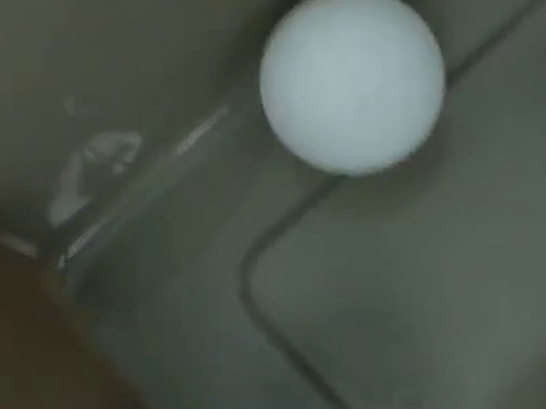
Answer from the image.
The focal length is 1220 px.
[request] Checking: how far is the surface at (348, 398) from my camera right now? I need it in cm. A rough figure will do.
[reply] It's roughly 27 centimeters from the lens.
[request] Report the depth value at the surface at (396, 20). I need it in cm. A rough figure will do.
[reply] Looks like 26 centimeters.
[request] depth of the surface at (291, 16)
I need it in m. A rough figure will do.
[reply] The surface at (291, 16) sits about 0.27 meters away.
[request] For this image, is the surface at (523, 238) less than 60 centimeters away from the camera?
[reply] yep
